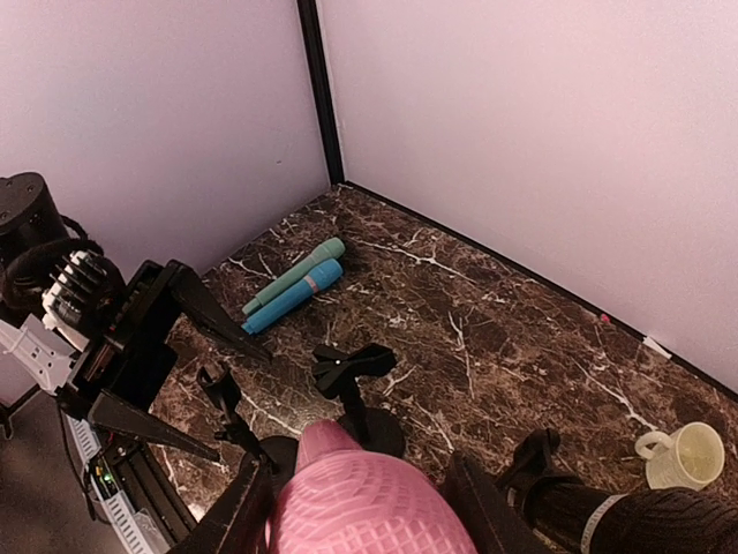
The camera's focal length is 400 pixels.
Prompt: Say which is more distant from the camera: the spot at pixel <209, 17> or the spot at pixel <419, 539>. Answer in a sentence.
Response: The spot at pixel <209, 17> is further away.

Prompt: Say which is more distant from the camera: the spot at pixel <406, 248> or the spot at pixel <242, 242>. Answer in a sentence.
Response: The spot at pixel <242, 242> is further away.

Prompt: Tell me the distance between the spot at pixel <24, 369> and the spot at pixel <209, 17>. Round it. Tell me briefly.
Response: 81 cm

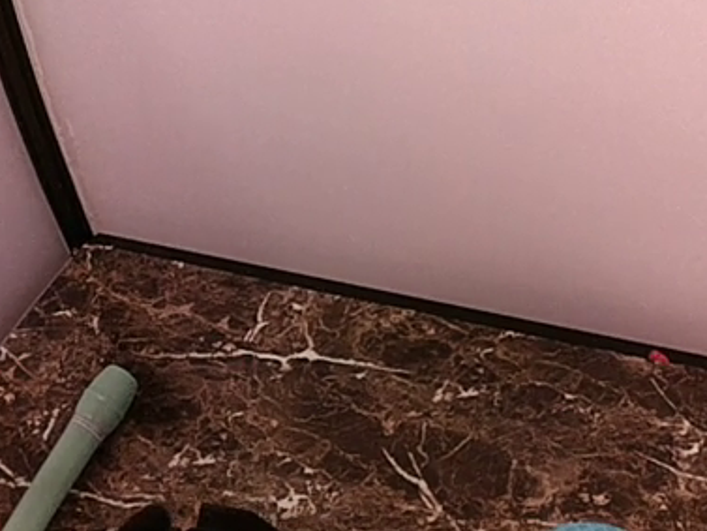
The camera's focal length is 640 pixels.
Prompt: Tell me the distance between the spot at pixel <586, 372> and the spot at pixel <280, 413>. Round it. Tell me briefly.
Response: 30 cm

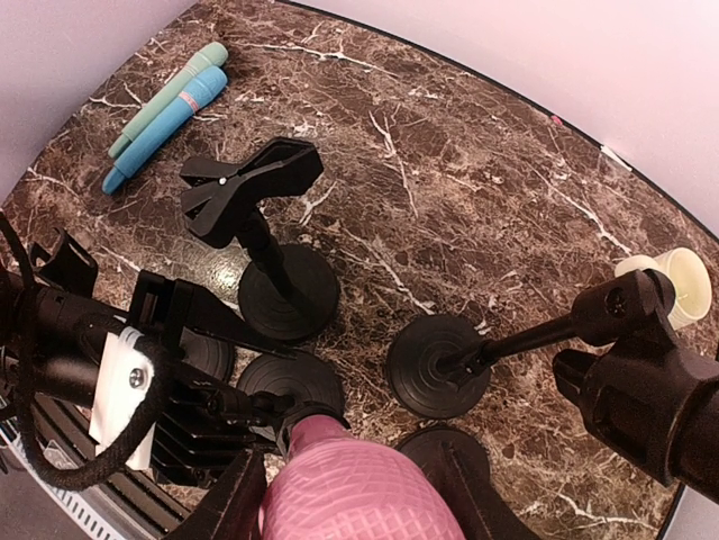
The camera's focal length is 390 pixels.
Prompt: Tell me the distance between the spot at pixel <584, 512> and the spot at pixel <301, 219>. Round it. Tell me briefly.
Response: 49 cm

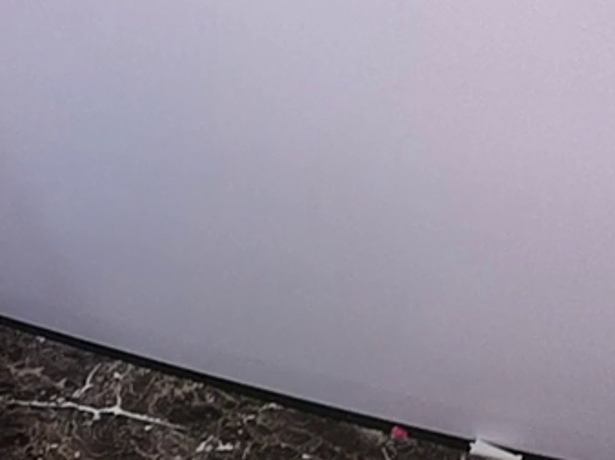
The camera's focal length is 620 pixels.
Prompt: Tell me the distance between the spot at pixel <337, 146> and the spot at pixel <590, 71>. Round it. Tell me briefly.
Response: 25 cm

